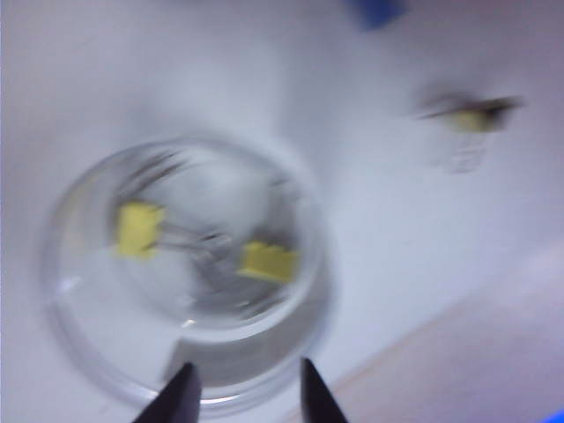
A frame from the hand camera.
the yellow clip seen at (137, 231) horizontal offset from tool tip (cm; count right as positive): -6.1
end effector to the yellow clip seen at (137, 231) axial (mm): 90
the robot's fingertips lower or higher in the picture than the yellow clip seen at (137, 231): lower
